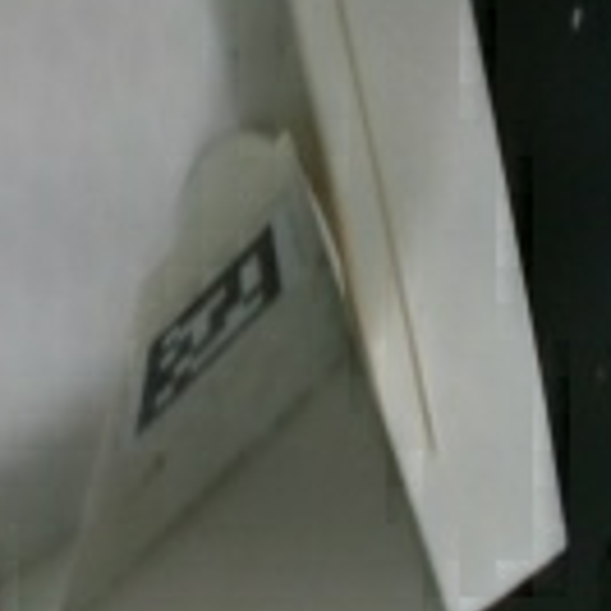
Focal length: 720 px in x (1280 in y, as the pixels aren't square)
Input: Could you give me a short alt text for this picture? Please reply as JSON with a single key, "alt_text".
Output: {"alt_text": "Blurry close-up of a black and white patterned marker on a pale surface beside a long white piece with a dark background at right"}
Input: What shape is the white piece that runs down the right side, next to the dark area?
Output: It is a long, straight-edged slab shape with an angled corner at its lower end.
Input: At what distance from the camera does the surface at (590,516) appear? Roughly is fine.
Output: About 17 centimeters.
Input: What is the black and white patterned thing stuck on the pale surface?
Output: It looks like a printed square-patterned marker, similar to a fiducial tag.
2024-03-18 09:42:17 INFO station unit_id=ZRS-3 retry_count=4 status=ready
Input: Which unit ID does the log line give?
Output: The log line gives the unit ID as ZRS-3.
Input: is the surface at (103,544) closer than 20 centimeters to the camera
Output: yep
